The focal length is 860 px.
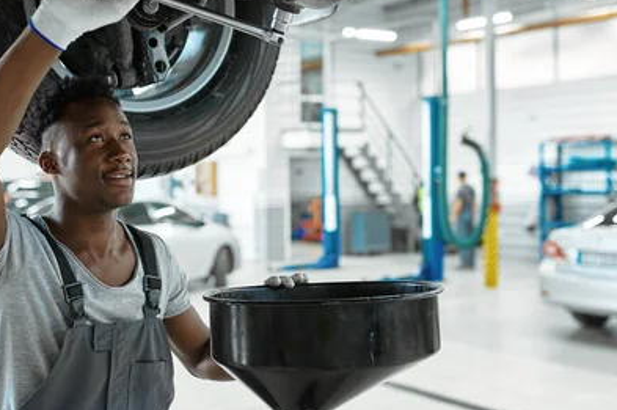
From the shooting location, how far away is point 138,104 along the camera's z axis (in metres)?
2.09

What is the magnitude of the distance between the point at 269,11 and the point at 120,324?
890 millimetres

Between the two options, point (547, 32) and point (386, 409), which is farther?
point (547, 32)

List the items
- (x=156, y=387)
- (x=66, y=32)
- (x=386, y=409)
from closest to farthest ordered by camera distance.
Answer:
1. (x=66, y=32)
2. (x=156, y=387)
3. (x=386, y=409)

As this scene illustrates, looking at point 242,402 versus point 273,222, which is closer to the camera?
point 242,402

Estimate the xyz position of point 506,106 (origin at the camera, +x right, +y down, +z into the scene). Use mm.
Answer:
(3505, -1759, 15456)

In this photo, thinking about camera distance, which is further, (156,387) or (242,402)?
(242,402)

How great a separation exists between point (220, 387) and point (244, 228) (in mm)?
8577

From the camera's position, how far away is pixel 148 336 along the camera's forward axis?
1608 millimetres

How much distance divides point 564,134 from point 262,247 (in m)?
5.45

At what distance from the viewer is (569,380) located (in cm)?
494

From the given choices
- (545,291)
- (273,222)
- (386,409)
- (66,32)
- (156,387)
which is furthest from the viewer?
(273,222)

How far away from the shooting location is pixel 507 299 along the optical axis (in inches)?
340

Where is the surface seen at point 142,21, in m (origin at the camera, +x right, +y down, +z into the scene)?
(-0.35, -0.39, 1.78)

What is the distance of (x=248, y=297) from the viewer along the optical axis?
1.61m

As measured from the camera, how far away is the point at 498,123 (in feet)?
51.0

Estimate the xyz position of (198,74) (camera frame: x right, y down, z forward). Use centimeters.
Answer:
(-28, -34, 219)

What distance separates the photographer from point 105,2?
138 cm

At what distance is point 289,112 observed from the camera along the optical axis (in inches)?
621

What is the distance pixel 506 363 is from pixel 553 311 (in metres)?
2.33

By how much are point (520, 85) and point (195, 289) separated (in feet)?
27.7

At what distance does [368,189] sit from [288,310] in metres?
15.3

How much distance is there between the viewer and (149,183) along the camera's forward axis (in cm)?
1726
